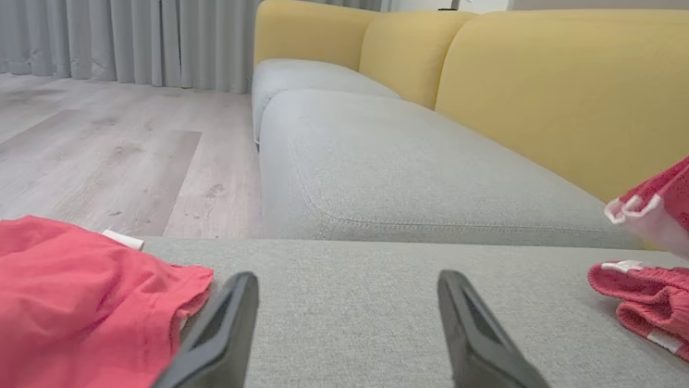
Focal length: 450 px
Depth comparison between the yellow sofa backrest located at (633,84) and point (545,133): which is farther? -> point (545,133)
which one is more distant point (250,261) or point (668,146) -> point (668,146)
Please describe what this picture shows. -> The picture shows a grey and yellow sofa with red fabric items on its left and right sides, two dark gripper fingers in the foreground, and a wooden floor with grey curtains in the background.
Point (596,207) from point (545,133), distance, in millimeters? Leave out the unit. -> 362
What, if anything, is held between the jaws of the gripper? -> Nothing
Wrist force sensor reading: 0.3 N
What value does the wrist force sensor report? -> 0.3 N
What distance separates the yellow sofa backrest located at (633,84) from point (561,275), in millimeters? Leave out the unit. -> 594
